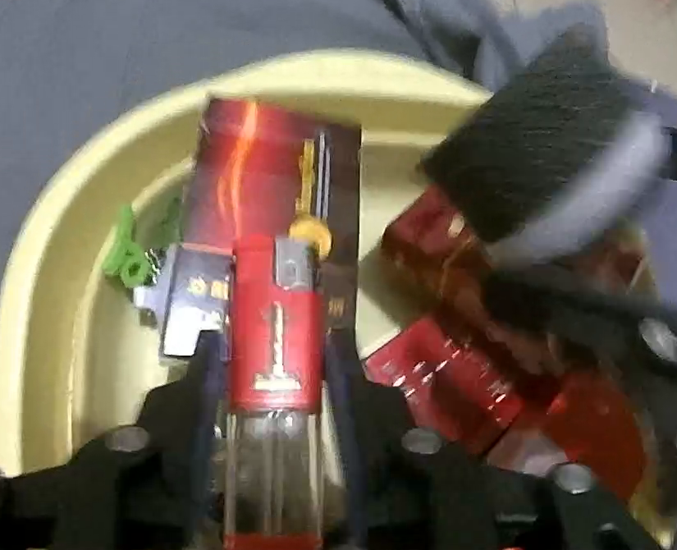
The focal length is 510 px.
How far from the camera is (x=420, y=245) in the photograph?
16.6 centimetres

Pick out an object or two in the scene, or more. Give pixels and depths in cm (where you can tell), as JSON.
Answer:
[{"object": "red lighter", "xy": [276, 335], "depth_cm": 12.2}, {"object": "tall red box", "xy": [276, 187], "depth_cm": 14.8}, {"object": "yellow basin", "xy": [12, 335]}, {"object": "green clip", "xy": [131, 245]}]

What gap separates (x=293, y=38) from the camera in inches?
9.35

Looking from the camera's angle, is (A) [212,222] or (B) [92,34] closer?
(A) [212,222]

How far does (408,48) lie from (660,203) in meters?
0.20

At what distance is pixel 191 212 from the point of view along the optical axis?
0.456 feet

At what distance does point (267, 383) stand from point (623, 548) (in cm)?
8.7

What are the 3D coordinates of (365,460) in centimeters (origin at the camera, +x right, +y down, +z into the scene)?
(0.5, 3.2, 8.3)

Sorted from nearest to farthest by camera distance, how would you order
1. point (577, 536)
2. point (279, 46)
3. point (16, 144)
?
point (577, 536) → point (16, 144) → point (279, 46)

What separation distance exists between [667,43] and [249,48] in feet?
5.88

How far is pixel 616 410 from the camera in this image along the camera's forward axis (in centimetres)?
15.5

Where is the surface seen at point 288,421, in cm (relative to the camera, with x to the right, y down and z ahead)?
(-1.1, 3.6, 11.7)

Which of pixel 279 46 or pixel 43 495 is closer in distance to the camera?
pixel 43 495

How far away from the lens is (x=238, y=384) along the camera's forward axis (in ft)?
0.39

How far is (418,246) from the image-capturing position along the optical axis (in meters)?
0.17

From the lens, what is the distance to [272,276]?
125 mm

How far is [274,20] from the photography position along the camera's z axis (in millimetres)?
238
